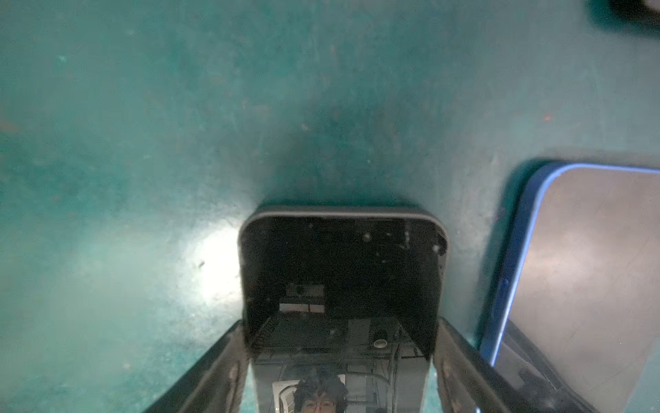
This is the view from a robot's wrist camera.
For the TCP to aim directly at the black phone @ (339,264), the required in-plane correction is 0.3 centimetres to the right and 3.2 centimetres up.
